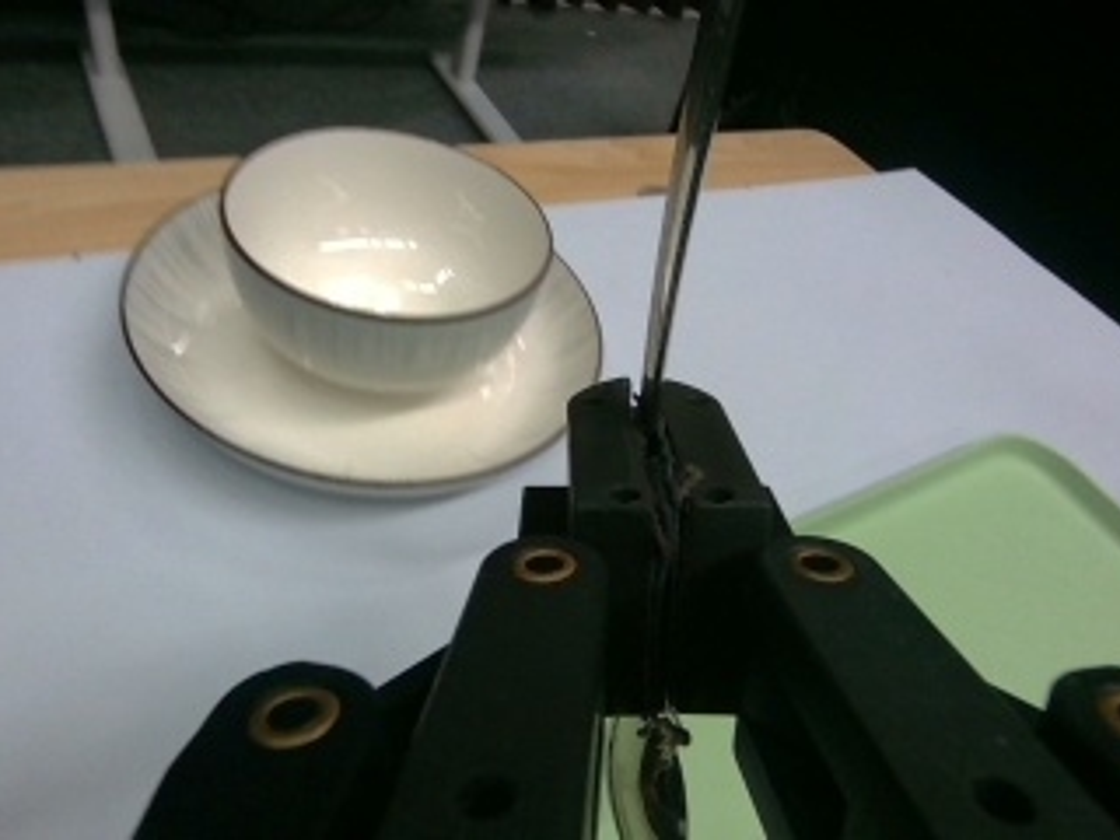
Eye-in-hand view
Could you tell me whether the cup would fit into a gap 9 centimetres wide? Format: JSON
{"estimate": false}

I want to know how far the cup is from the camera. [centimetres] Format: JSON
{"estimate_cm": 31.0}

